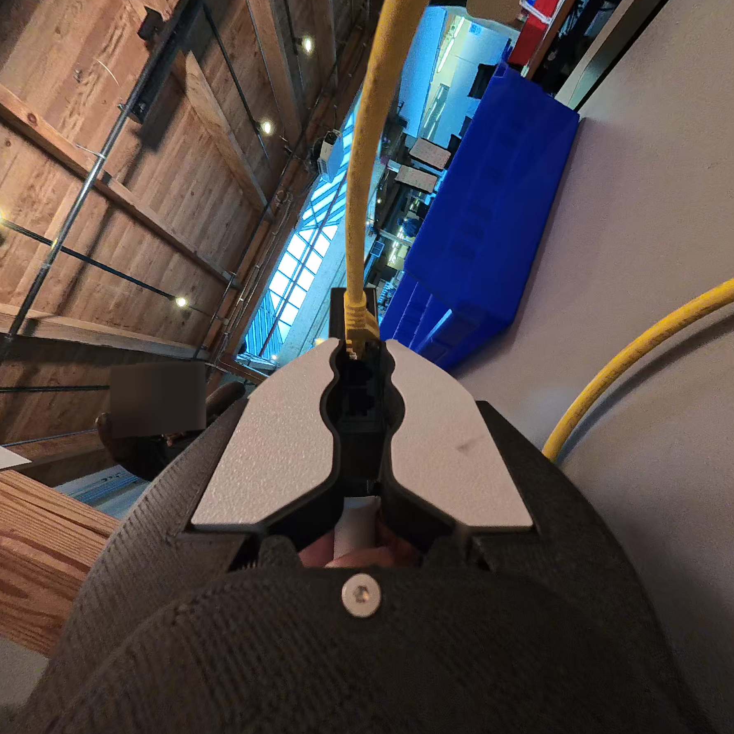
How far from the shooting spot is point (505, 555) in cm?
6.0

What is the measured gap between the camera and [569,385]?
167 mm

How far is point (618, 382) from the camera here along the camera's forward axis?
5.36 inches

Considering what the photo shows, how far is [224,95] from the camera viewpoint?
3614 millimetres

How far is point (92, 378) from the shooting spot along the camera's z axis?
3598 millimetres

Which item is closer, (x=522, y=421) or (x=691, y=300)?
(x=691, y=300)

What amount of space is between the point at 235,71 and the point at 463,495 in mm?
5068

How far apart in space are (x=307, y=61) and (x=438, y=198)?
6.152 m

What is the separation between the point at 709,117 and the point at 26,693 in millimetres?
3743

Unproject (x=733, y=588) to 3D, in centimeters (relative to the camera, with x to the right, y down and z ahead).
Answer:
(8.2, 5.0, 7.6)

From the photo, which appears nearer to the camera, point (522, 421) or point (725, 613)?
point (725, 613)

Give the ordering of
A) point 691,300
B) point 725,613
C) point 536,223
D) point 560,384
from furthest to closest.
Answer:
point 536,223
point 560,384
point 691,300
point 725,613

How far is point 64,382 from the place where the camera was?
10.678ft

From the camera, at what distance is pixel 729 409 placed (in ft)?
0.306

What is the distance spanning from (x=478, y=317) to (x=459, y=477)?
21.8 centimetres

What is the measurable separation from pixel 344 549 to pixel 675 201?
23.9 cm

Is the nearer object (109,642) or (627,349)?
(109,642)

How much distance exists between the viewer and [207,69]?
326.4 cm

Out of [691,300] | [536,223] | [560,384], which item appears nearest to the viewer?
[691,300]

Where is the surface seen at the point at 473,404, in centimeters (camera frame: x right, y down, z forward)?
(3.0, 1.1, 9.4)

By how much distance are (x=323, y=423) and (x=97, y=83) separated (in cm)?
367.7

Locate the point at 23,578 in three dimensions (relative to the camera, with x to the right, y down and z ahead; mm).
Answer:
(-634, 390, 607)

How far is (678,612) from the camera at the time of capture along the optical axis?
0.084 meters
